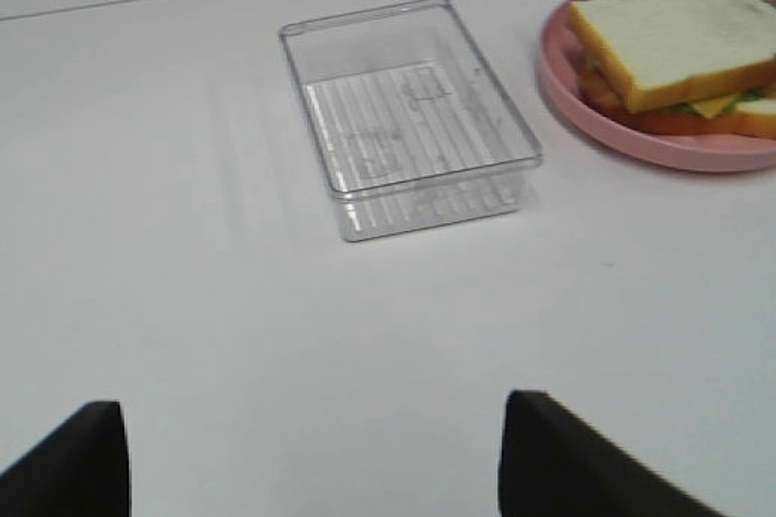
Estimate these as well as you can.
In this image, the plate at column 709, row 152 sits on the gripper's right.
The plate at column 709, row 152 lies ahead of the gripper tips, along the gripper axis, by 36.0 cm.
